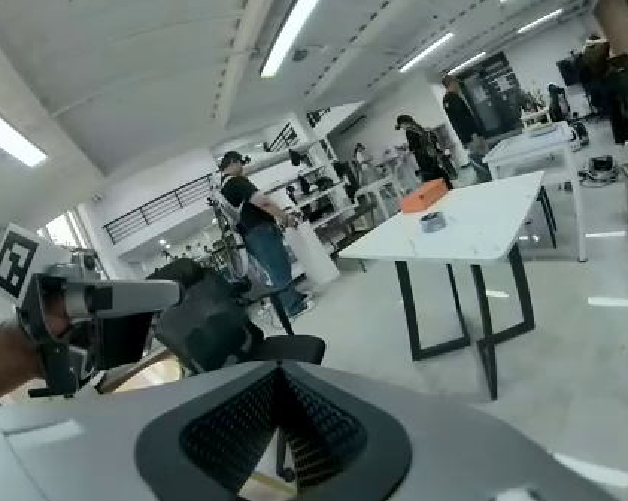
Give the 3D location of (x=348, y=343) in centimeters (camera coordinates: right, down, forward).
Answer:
(25.7, 67.0, 156.3)

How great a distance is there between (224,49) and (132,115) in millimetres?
1289

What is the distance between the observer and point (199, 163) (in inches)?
293.43

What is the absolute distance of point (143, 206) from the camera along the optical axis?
6.732 m

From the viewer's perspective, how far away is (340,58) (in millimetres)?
2988

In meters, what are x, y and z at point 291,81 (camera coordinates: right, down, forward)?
(-0.299, -2.771, 3.165)

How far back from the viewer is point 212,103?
2650 mm

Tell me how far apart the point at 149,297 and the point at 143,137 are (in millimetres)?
3506

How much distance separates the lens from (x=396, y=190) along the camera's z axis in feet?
12.656

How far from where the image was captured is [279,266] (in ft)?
7.038

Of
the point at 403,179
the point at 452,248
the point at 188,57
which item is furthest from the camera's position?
the point at 403,179

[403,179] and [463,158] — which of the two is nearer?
[403,179]

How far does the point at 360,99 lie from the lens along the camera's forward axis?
15.384 feet

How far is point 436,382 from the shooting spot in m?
0.970

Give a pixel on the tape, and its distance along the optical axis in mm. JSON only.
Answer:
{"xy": [434, 221], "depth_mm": 747}

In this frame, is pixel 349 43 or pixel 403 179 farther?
pixel 403 179

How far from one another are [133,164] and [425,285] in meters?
4.089

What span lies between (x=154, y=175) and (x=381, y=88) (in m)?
7.828
